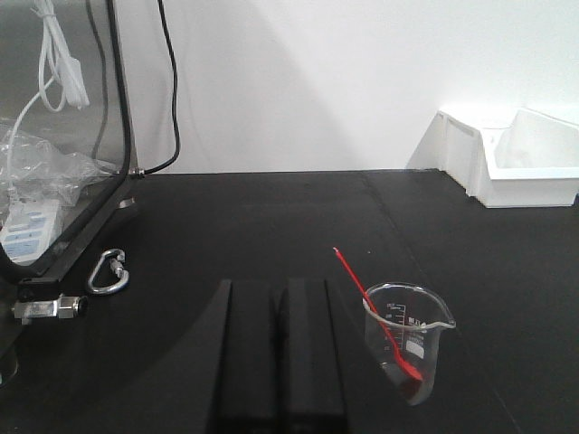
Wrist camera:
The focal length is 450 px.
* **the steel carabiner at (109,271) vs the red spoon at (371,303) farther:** the steel carabiner
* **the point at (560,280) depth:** 48.3 cm
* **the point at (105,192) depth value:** 58.0 cm
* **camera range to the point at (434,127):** 83.5 cm
